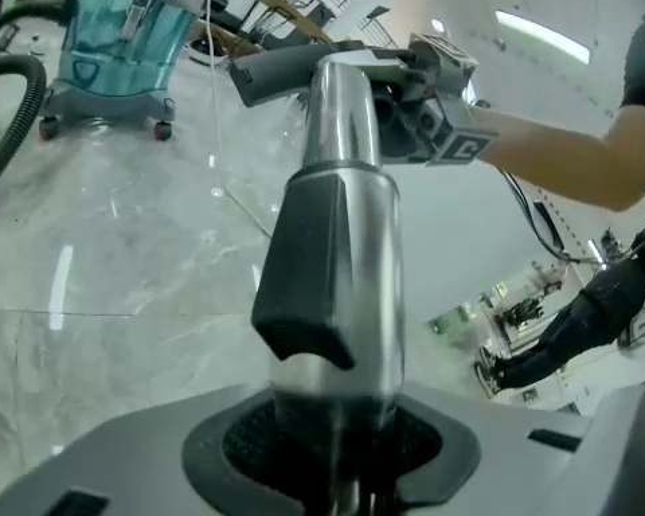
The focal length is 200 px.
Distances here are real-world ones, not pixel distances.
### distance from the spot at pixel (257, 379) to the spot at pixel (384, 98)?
386 millimetres

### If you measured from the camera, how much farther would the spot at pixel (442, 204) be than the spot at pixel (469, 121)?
551 millimetres

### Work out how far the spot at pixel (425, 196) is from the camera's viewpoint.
745 millimetres

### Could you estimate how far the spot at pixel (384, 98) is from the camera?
170 millimetres

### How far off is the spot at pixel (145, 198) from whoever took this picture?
318 millimetres

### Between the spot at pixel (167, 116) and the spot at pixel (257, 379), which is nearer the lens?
the spot at pixel (257, 379)

